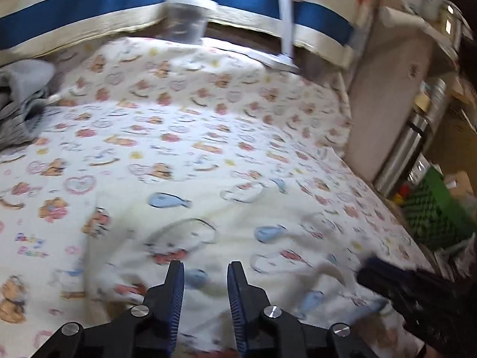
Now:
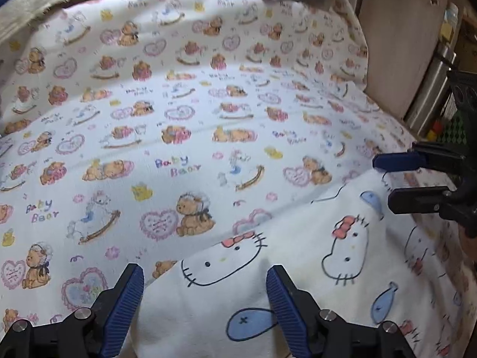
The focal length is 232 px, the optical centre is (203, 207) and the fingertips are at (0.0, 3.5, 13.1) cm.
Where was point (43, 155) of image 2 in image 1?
[82, 124]
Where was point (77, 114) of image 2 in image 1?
[111, 110]
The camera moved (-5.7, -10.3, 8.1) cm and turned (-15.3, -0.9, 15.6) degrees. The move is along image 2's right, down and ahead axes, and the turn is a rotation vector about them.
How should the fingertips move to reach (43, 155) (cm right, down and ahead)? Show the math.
In image 1: (82, 124)
Lens distortion: large, but it mostly cancels out here
Without the rotation = (82, 124) rotated by (15.3, 0.9, -15.6) degrees = (43, 89)
Disparity in y = 89 − 155 = -66 px
Pixels from centre = 89 − 207 = -118 px
Depth = (focal length × move down − pixels from centre × move ahead) / disparity = (232 × (-10.3) − (-118) × 8.1) / (-66) = (-2389.6 − (-955.8)) / (-66) = -1433.8 / (-66) = 21.7 cm
Right of the camera ≈ -18.4 cm
Down from the camera ≈ -6.0 cm
Offset = (right, down, depth) − fingertips = (-18.4, -6.0, 21.7) − (0.0, 3.5, 13.1) = (-18.4, -9.5, 8.6) cm
Between the fingers? no
